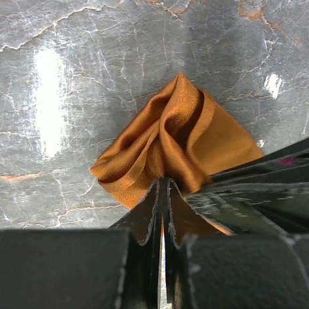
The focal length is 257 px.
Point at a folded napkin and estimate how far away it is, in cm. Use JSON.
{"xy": [179, 135], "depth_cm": 15.3}
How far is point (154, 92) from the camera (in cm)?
16.0
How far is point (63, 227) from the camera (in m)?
0.18
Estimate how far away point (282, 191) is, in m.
0.11
